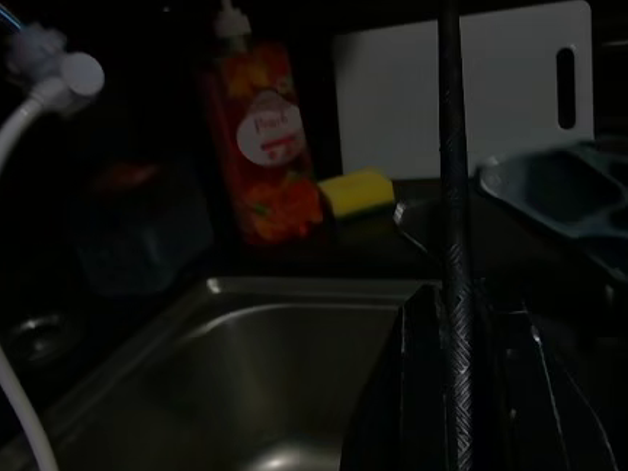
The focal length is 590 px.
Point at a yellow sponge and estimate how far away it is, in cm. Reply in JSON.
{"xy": [365, 191], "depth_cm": 65.3}
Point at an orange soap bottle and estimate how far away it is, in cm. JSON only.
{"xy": [252, 103], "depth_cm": 57.0}
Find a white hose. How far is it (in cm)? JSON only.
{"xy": [25, 115], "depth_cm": 35.5}
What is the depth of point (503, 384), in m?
0.077
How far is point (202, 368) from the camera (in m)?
0.540
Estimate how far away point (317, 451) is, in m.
0.583
